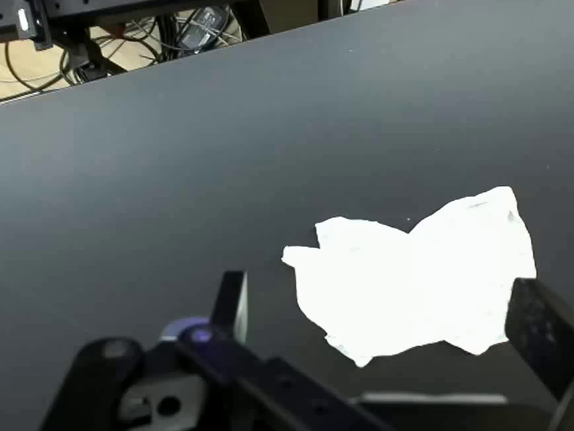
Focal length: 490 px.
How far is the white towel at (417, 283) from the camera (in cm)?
49.8
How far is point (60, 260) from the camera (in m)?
0.53
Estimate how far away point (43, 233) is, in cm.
52.4
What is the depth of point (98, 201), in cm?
51.6
